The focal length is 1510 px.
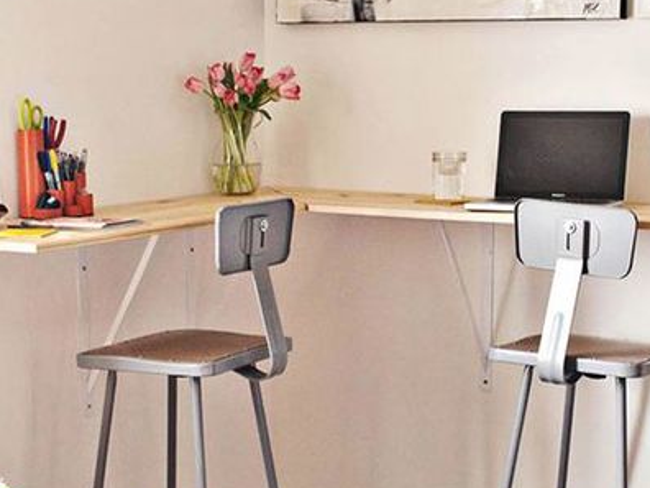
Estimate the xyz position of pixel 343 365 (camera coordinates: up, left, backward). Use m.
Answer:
(-0.33, -0.05, -4.09)

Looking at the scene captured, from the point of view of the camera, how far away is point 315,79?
405 cm

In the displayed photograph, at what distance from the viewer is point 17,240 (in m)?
2.93

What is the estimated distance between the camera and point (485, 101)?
3.78 metres

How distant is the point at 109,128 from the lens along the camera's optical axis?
366 cm

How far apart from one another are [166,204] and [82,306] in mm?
330

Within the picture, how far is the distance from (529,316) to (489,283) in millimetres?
131

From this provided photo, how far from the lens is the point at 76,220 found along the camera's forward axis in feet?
10.7

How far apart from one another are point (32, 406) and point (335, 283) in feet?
3.12

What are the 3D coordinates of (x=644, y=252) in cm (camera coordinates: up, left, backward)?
(-2, -76, -359)

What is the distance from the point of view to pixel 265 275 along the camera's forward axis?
10.6 feet

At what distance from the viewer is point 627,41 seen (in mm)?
3538

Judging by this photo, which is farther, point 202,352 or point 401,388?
point 401,388

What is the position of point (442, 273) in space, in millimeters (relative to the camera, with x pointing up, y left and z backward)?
(-76, -303, -3885)

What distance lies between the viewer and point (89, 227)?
3178 millimetres

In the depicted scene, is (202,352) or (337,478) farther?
(337,478)

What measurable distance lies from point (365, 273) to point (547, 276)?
54 centimetres

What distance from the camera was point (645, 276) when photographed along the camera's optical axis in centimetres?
359

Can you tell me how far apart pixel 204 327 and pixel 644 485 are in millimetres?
1227

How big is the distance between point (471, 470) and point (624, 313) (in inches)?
24.3
